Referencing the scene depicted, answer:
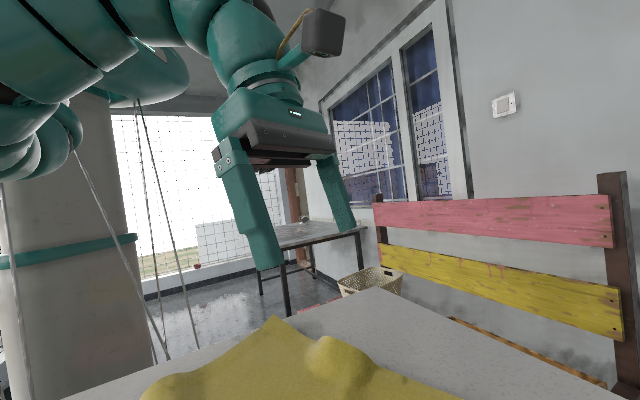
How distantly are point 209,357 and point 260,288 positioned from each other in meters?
2.649

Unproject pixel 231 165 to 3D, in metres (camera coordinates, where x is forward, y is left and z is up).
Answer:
(0.159, 0.060, 0.024)

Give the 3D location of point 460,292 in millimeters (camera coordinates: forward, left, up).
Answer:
(1300, -781, -514)

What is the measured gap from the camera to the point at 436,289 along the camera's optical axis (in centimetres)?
144.1

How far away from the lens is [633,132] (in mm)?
718

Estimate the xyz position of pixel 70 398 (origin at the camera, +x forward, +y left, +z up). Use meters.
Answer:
(0.216, 0.230, -0.183)

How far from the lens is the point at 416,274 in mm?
1364

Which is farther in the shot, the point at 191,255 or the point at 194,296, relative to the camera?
the point at 191,255

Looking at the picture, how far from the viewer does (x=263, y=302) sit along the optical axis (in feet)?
8.218

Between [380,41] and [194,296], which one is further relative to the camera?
[194,296]

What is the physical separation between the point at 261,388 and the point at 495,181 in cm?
125.3

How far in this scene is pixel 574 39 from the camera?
0.802 metres

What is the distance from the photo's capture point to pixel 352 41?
1858mm

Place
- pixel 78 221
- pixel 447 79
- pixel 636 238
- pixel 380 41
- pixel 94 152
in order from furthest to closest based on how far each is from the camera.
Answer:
pixel 380 41 → pixel 447 79 → pixel 636 238 → pixel 94 152 → pixel 78 221

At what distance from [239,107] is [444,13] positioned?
1.540 metres

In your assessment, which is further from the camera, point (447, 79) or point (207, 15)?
point (447, 79)

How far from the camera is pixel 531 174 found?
953 mm

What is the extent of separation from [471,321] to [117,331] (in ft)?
5.062

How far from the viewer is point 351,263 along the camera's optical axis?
2298 mm

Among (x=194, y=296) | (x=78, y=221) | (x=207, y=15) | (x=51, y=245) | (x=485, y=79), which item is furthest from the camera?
(x=194, y=296)

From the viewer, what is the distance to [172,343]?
194.1 centimetres

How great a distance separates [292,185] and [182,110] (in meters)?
1.862

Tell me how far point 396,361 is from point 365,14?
211.3 cm
